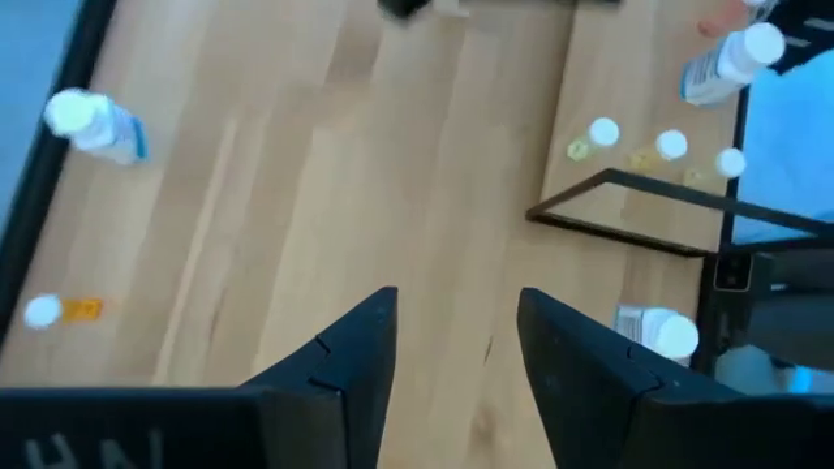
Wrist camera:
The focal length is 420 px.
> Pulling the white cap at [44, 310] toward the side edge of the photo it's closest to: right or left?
Left
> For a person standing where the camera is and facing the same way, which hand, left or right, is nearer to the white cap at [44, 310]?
Left
